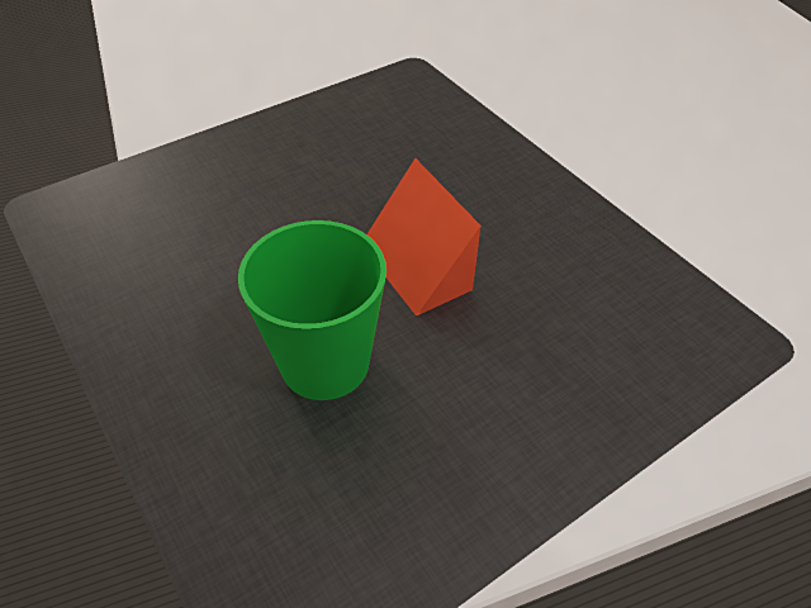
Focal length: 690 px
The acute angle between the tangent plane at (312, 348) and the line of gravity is 8 degrees.
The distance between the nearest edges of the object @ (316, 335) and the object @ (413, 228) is 41 mm.
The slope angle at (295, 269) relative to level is 82 degrees.
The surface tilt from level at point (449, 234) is 53 degrees.
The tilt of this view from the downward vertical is 40 degrees.
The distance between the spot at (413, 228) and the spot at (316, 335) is 143 mm.
